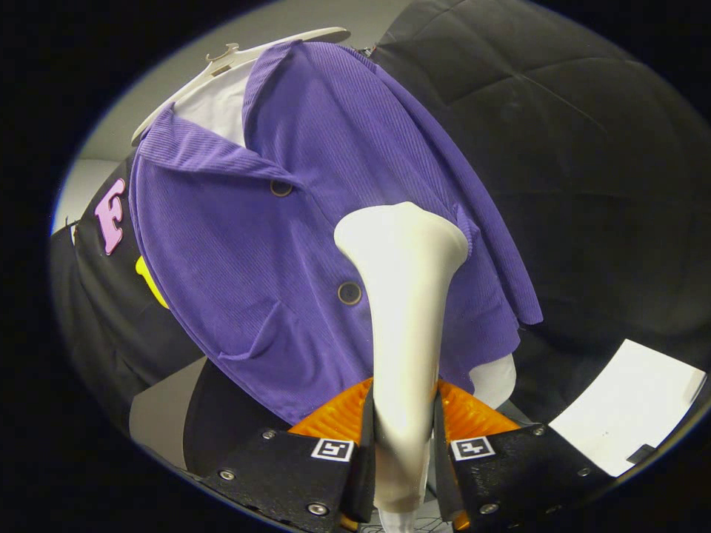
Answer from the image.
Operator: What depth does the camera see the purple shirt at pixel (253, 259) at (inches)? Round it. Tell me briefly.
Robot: The depth is 8 inches.
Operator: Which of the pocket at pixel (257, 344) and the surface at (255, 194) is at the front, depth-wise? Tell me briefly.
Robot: That would be the surface at (255, 194).
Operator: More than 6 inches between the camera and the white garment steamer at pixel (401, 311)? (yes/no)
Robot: No
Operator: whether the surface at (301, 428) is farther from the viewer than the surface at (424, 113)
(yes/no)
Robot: No
